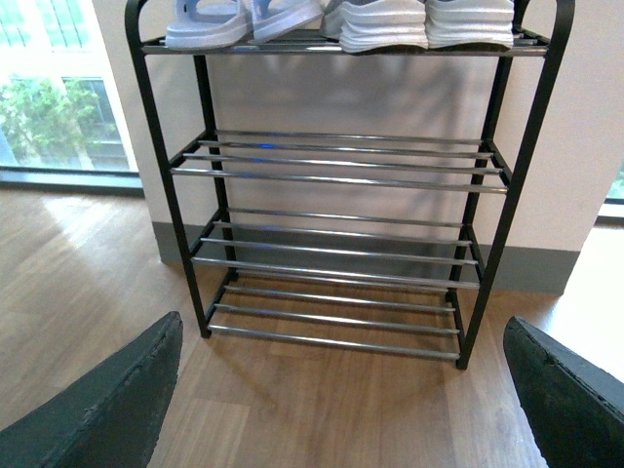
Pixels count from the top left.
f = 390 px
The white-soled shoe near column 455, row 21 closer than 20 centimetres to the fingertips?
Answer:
Nope.
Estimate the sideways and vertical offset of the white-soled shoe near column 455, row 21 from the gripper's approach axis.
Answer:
13.9 centimetres to the right, 6.4 centimetres up.
